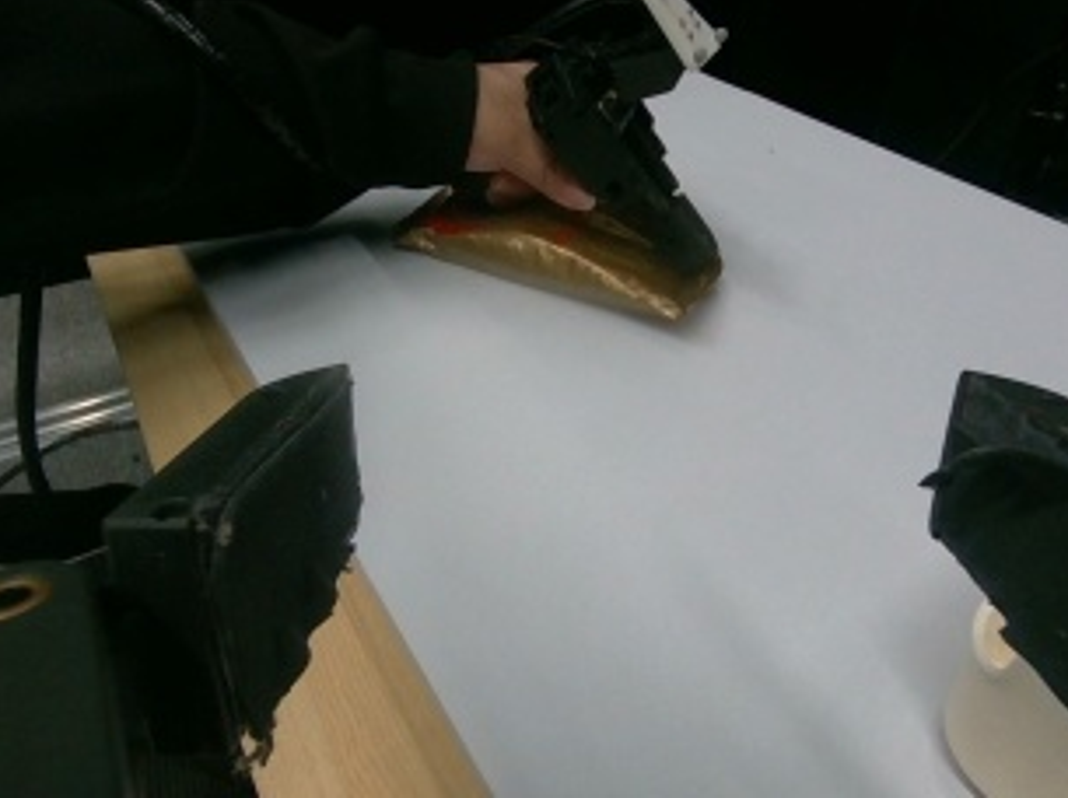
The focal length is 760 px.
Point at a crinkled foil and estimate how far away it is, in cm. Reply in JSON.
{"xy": [551, 246], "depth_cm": 41.5}
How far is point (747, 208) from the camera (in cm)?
51.4
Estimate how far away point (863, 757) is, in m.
0.230
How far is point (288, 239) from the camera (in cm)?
46.8
